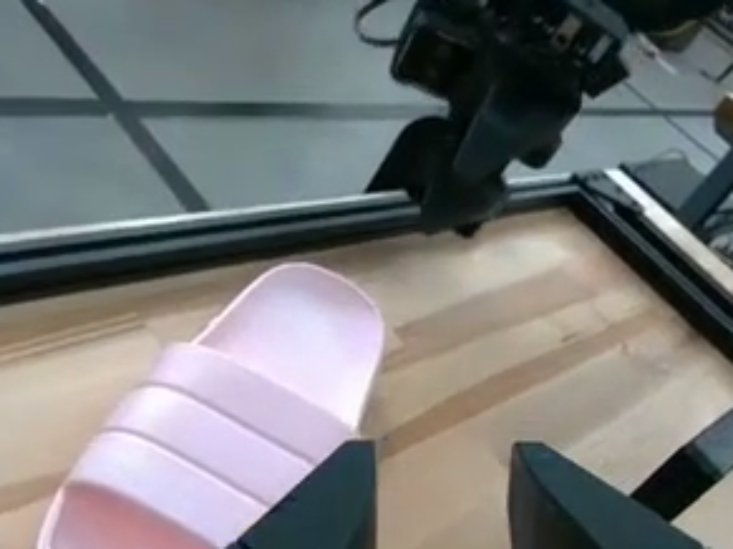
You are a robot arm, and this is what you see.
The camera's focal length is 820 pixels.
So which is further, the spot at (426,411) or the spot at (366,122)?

the spot at (366,122)

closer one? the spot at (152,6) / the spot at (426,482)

the spot at (426,482)

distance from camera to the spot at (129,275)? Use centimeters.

approx. 41.2 cm

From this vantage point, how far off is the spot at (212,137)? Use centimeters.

approx. 248.6 cm

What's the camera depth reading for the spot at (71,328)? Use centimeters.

approx. 36.9 cm

